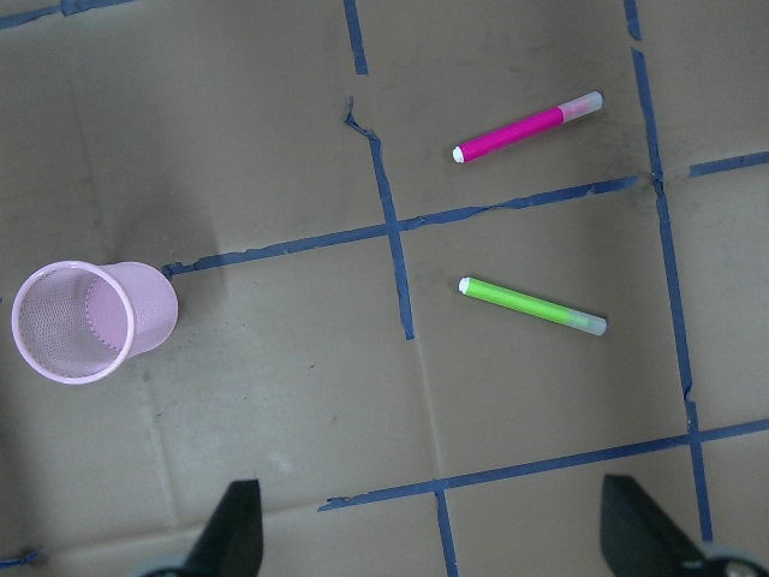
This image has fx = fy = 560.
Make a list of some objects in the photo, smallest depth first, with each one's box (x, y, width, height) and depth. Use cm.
- pink mesh cup: [12, 261, 166, 124]; 47.0 cm
- pink marker: [453, 91, 150, 72]; 47.5 cm
- green marker: [459, 278, 148, 57]; 48.7 cm

